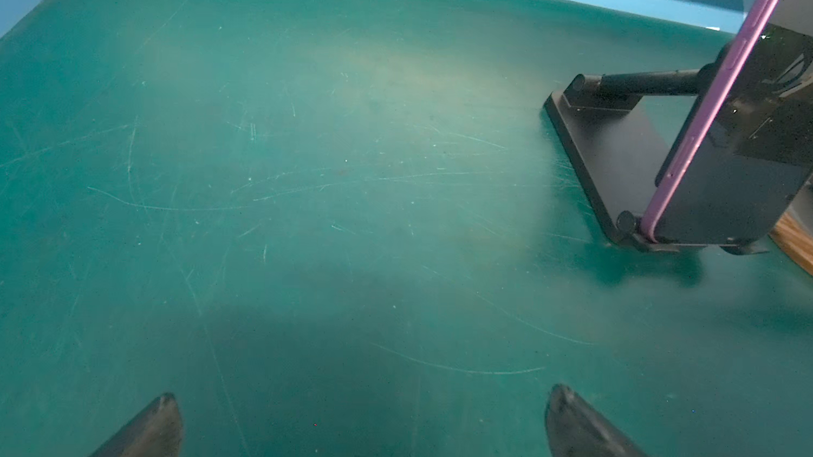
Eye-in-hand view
If you cut the photo in half but wanted to keep the purple-edged phone, which half would you keep, left or right? Return JSON. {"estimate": "right"}
Scanning the camera image from right to left, does the purple-edged phone show up earlier than the gripper? Return JSON. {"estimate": "yes"}
